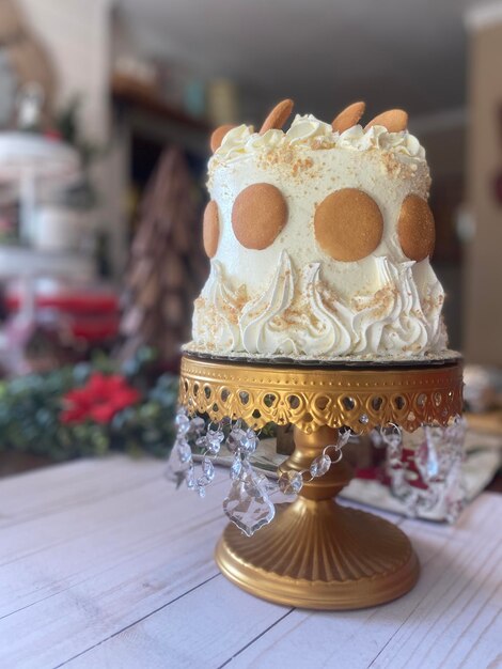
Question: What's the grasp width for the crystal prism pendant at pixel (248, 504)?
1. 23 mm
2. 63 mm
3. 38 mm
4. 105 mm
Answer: 3. 38 mm

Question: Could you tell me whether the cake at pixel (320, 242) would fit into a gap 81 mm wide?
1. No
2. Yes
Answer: 1. No

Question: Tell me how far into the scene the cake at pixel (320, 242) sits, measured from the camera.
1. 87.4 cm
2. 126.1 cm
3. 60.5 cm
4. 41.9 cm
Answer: 3. 60.5 cm

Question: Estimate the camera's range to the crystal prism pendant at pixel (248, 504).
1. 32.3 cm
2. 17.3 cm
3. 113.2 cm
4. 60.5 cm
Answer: 4. 60.5 cm

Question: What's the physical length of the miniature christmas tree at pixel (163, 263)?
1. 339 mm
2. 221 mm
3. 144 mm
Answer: 1. 339 mm

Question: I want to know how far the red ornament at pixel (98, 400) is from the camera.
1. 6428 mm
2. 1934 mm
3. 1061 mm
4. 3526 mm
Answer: 3. 1061 mm

